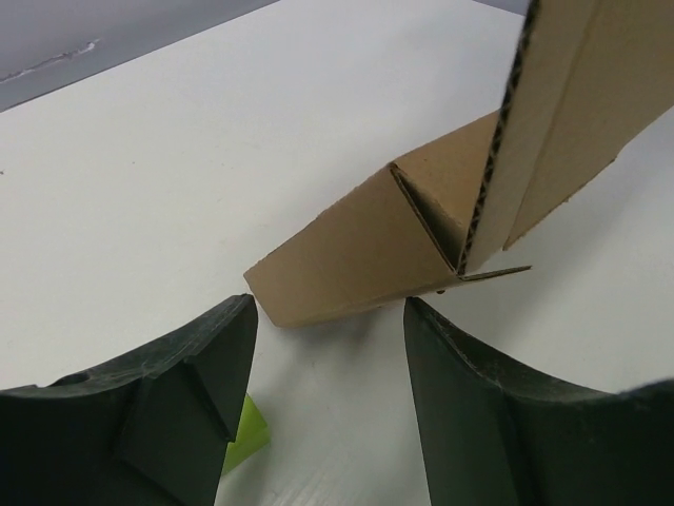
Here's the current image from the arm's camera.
Prompt: Estimate the straight-line distance from the gripper tips to the thin cardboard at (x=419, y=255).
Response: 53 mm

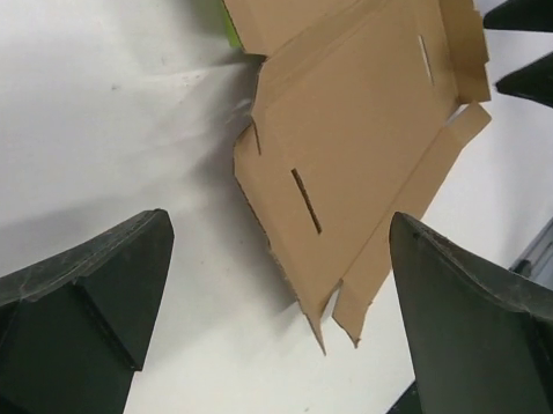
Prompt: Estimate the straight-line distance from the gripper tips to the cardboard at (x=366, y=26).
Response: 219 mm

